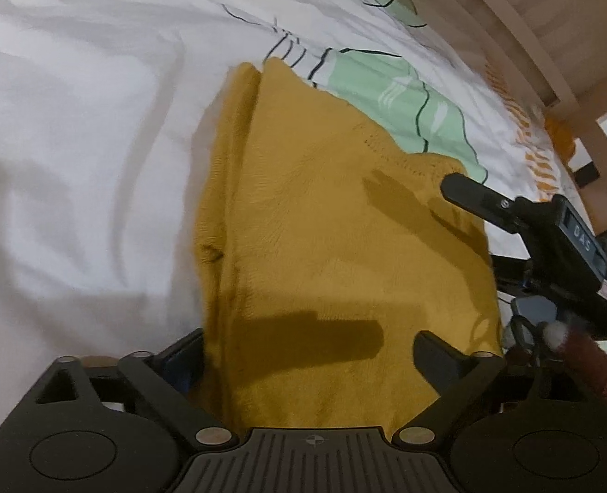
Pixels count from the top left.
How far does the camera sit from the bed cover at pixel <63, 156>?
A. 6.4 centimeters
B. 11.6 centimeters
B. 11.6 centimeters
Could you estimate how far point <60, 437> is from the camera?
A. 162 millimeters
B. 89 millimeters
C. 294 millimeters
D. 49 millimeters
D. 49 millimeters
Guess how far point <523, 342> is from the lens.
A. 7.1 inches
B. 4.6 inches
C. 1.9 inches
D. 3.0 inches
A. 7.1 inches
